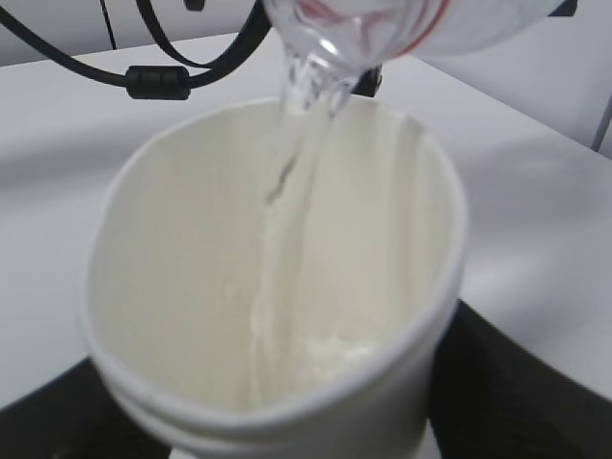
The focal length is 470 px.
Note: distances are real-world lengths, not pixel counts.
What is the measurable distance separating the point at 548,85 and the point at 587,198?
13.0 cm

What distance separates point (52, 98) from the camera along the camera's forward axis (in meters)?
0.506

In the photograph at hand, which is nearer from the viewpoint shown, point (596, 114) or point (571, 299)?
point (571, 299)

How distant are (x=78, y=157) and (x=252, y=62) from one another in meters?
0.257

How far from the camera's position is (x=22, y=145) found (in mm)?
421

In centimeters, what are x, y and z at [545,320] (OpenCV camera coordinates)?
(11.9, 4.5, 23.7)

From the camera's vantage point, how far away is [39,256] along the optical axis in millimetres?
297

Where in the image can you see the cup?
(279, 288)

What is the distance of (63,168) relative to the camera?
38.4 centimetres

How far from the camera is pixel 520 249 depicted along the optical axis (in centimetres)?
27.9

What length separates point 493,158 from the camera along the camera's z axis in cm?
36.2

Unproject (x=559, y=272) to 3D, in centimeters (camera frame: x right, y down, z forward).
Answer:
(14.0, 2.3, 26.3)

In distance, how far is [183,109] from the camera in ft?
1.530

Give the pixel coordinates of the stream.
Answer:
[288, 211]

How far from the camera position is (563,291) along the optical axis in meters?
0.252

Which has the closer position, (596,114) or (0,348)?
(0,348)

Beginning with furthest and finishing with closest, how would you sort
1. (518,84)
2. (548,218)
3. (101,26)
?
(101,26), (518,84), (548,218)

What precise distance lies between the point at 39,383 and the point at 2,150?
27.5 centimetres

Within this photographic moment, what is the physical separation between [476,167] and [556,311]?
0.143m
